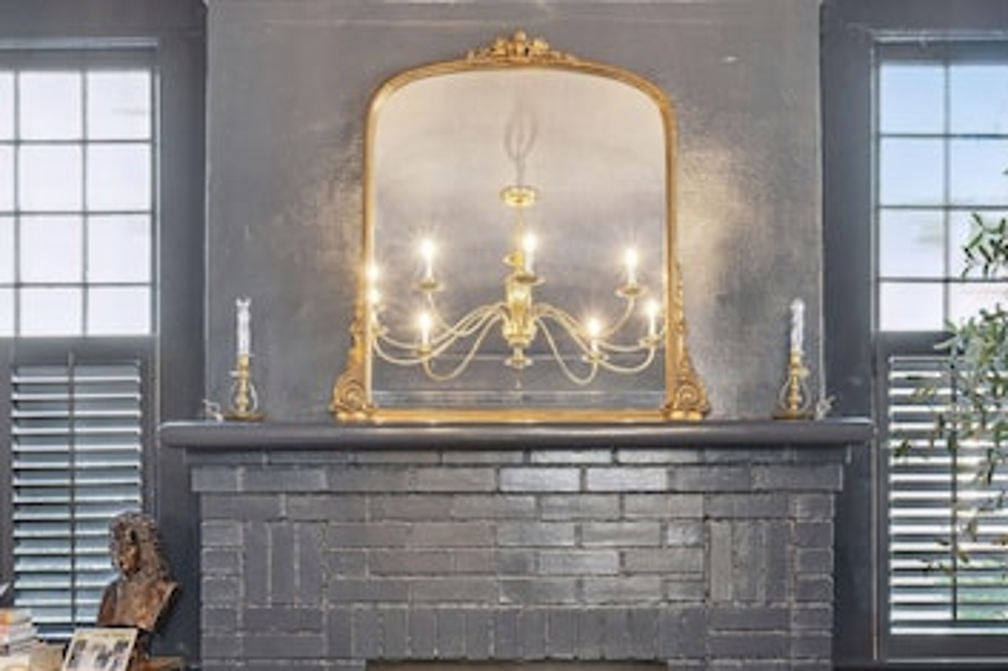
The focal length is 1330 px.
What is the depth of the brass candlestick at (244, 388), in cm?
354.7
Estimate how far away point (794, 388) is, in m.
3.56
